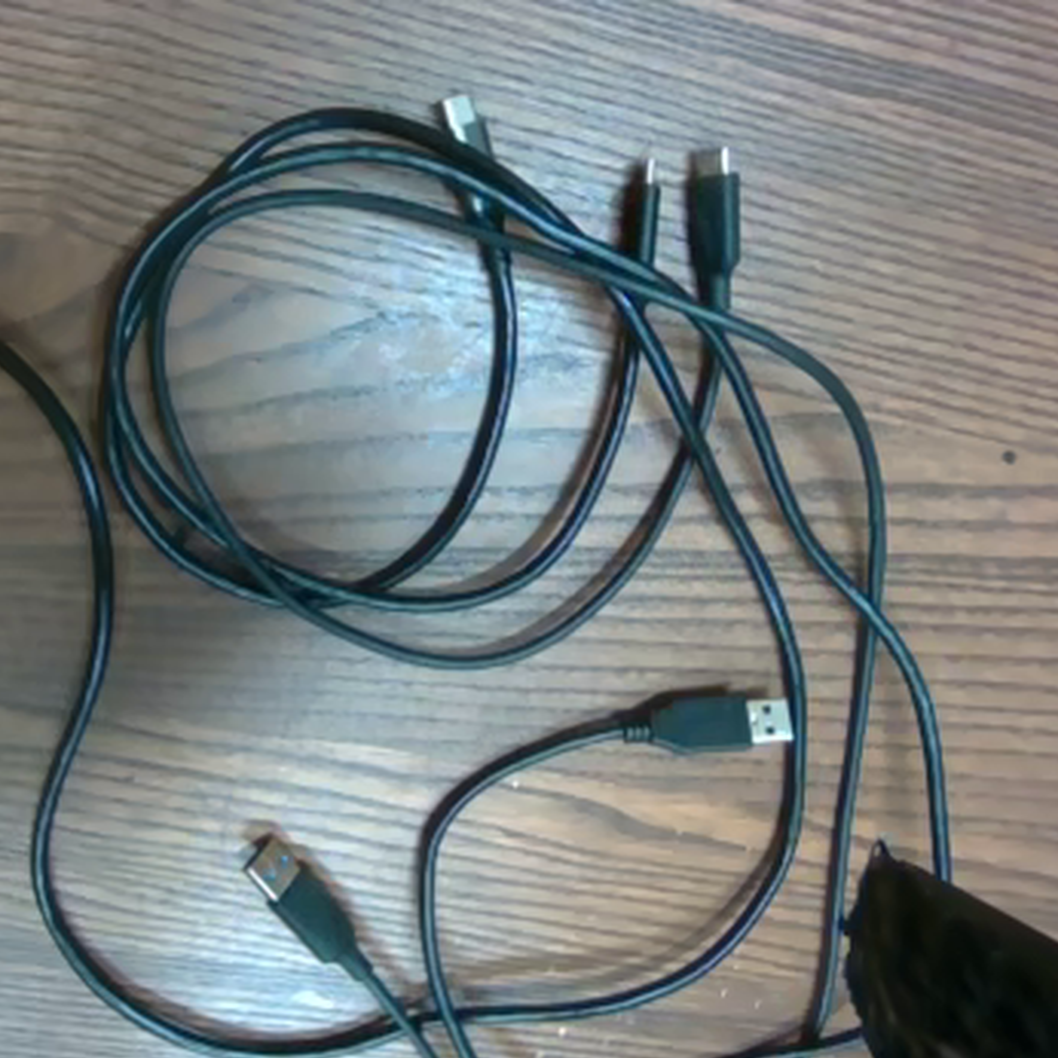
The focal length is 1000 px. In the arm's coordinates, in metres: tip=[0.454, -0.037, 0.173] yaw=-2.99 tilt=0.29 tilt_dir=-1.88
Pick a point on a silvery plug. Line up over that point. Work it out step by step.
Silvery plug: pixel (744, 726)
Going straight down, the gripper lands at: (291, 551)
Error right in the picture ~ 0.130 m
Error up in the picture ~ -0.052 m
Picture right, in the arm's axes = (cos(yaw), sin(yaw)) = (cos(-2.99), sin(-2.99)) = (-0.989, -0.151)
Picture up, in the arm's axes = (-sin(yaw), cos(yaw)) = (0.151, -0.989)
Move = error right * picture right + error up * picture up = 0.130 * (-0.989, -0.151) + (-0.052) * (0.151, -0.989) = (-0.136, 0.032) m
New position = tip + move = (0.454, -0.037) + (-0.136, 0.032) = (0.318, -0.005) m
Distance to move = sqrt((-0.136)**2 + 0.032**2) = 0.140 m
Lined up before the move (within 0.02 m)? 0.140 >= 0.02, so no
